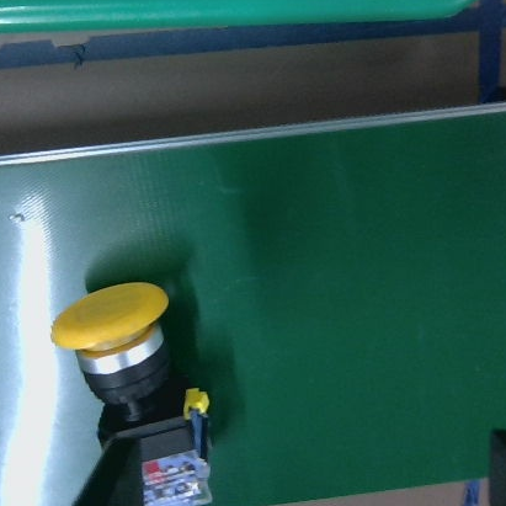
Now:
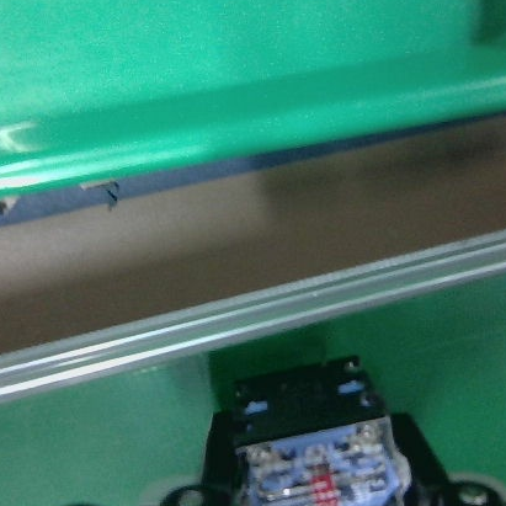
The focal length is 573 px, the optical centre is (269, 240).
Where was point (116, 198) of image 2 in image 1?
[82, 59]
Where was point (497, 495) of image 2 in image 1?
on the gripper
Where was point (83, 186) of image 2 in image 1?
[55, 44]
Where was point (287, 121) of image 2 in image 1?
[226, 2]
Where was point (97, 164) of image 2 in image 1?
[67, 15]
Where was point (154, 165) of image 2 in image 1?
[113, 23]
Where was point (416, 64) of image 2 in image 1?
out of view
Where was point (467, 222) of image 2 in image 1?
hidden
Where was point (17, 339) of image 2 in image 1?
out of view
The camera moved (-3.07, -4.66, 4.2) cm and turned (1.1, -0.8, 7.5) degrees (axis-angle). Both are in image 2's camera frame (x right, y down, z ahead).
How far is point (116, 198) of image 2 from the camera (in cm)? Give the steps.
Same point in image 1: (82, 59)
Lens distortion: small
Without the rotation = (82, 59) rotated by (-1.1, 0.8, -7.5) degrees = (71, 97)
Disparity in y = 97 - 198 = -101 px
Pixels from centre = 97 - 240 = -143 px
Depth = (focal length * move down - pixels from centre * move ahead) / disparity = (573 * (-4.66) - (-143) * 4.2) / (-101) = (-2670.18 - (-600.6)) / (-101) = -2069.58 / (-101) = 20.5 cm
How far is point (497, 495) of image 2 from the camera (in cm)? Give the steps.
Same point in image 1: it moves with the camera, so can't triangulate
Estimated depth: about 11.2 cm
